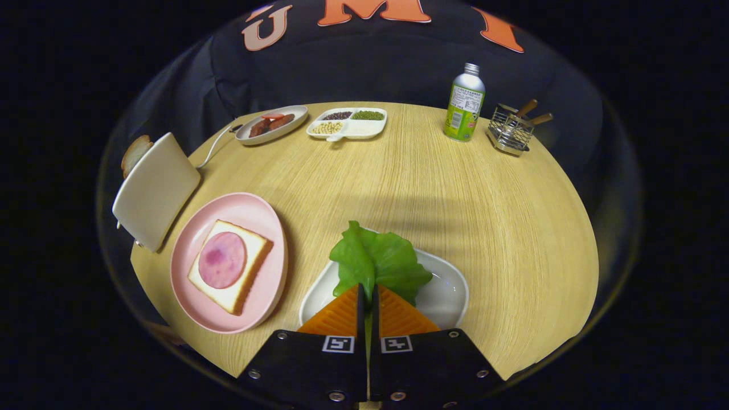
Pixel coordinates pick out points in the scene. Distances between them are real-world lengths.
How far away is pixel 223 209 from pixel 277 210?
8.4 centimetres

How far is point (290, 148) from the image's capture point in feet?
1.035

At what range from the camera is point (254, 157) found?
31.2cm

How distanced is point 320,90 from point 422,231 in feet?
2.359

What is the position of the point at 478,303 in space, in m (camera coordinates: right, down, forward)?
(0.107, 0.104, 0.141)

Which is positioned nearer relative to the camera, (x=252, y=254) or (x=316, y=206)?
(x=252, y=254)

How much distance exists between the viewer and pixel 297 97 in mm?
615

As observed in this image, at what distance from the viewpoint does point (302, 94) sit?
1.946 ft

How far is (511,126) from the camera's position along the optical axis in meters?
0.255

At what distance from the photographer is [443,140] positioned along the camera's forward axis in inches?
12.16

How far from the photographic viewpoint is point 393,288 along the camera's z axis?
137 millimetres

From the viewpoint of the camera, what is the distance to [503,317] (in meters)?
0.125

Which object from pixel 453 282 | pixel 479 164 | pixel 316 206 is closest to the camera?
pixel 453 282

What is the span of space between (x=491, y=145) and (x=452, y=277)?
1.060ft

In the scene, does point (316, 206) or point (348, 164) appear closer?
point (316, 206)

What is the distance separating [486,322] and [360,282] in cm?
13.9

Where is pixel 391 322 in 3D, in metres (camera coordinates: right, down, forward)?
(0.012, 0.070, 0.086)
